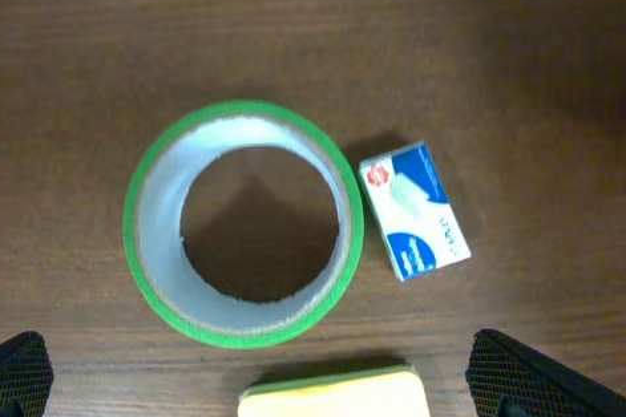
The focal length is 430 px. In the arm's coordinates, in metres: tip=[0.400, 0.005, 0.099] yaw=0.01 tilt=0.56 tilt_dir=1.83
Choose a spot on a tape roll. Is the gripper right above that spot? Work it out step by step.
Tape roll: pixel (230, 323)
Where the gripper would land: (290, 305)
Error right in the image ≈ -0.022 m
Error up in the image ≈ -0.007 m
Image right, in the arm's axes = (cos(yaw), sin(yaw)) = (cos(0.01), sin(0.01)) = (1.000, 0.010)
Image up, in the arm's axes = (-sin(yaw), cos(yaw)) = (-0.010, 1.000)
Move = error right × image right + error up × image up = -0.022 × (1.000, 0.010) + (-0.007) × (-0.010, 1.000) = (-0.022, -0.007) m
Goal = tip + move = (0.400, 0.005) + (-0.022, -0.007) = (0.378, -0.002) m
Length of the move = √((-0.022)² + (-0.007)²) = 0.023 m
Lined up (within 0.02 m)? 0.023 ≥ 0.02, so no
